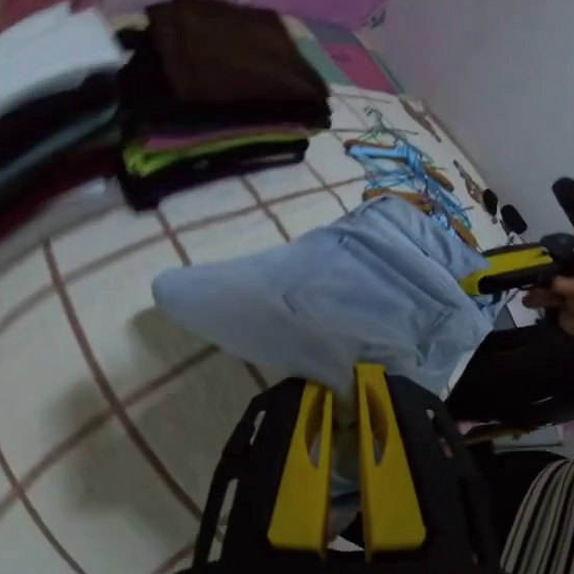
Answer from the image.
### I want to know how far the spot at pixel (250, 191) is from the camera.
61.2 cm.

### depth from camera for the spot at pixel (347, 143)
85.3 cm.

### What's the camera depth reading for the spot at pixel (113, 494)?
28.4 cm.

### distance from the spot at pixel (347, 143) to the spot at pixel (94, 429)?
92.8 cm.

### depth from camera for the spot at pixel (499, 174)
123.8 cm.

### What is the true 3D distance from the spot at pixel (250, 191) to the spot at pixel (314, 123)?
18.9 cm.

